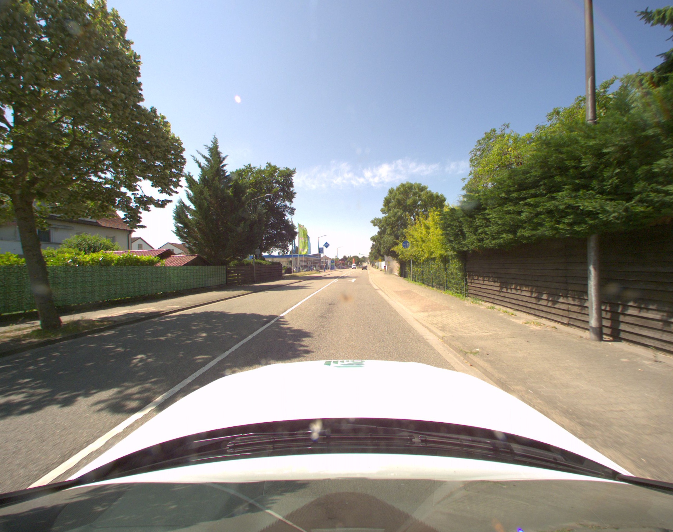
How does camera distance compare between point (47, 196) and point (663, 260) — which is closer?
point (663, 260)

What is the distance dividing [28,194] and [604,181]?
11020 millimetres

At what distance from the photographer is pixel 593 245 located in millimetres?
4596

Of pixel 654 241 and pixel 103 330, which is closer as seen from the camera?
pixel 654 241

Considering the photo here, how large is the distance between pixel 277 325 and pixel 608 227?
22.5ft

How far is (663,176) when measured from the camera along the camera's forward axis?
2986 mm

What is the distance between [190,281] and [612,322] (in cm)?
1818

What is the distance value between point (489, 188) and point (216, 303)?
11.4m

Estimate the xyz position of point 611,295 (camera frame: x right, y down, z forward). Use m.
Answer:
(4.69, 0.53, 4.38)

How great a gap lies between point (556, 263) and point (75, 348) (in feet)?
34.6

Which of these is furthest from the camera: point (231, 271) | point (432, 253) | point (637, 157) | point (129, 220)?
point (231, 271)

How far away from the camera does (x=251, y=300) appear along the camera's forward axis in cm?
1224

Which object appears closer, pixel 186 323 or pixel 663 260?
pixel 663 260

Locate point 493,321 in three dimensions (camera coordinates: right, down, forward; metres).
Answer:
(3.63, 1.34, 6.01)

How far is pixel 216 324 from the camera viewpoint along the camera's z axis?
724cm

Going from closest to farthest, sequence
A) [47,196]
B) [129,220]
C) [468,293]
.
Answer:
[47,196], [129,220], [468,293]

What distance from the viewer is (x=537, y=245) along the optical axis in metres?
6.12

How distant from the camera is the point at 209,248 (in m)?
17.5

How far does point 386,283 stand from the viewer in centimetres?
1931

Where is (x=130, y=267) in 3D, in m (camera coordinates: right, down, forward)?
(-9.88, 0.16, 11.82)

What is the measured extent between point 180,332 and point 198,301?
614cm

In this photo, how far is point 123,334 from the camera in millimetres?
6464

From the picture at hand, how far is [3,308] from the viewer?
7469mm
